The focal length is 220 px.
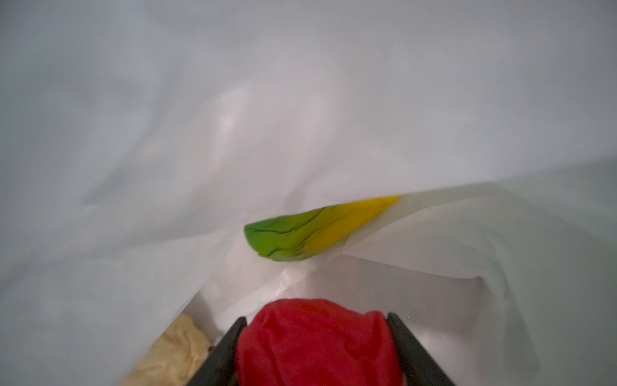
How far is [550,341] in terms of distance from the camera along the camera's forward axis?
0.12 metres

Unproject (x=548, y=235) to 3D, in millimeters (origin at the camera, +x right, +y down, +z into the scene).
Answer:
(147, 20, 135)

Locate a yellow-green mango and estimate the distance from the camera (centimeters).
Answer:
(300, 237), 14.4 centimeters

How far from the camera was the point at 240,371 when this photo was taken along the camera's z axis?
0.216 feet

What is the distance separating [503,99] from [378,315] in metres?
0.18

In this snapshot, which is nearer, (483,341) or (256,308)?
(483,341)

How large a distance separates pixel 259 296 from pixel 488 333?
160mm

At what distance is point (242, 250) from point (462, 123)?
0.670 feet

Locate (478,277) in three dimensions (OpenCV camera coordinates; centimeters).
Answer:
(10.7, 4.7, 14.0)

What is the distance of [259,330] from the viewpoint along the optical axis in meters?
0.07

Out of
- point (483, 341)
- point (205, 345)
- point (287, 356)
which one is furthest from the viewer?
point (205, 345)

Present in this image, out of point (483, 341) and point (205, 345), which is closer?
point (483, 341)

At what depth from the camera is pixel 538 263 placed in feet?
0.44

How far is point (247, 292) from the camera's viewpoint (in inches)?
7.32

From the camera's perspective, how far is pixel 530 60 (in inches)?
6.29

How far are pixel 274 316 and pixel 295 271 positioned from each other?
0.10 metres

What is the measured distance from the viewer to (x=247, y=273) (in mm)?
190

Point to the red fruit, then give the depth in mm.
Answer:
(314,350), 67 mm

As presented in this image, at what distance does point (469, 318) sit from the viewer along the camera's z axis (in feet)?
0.45
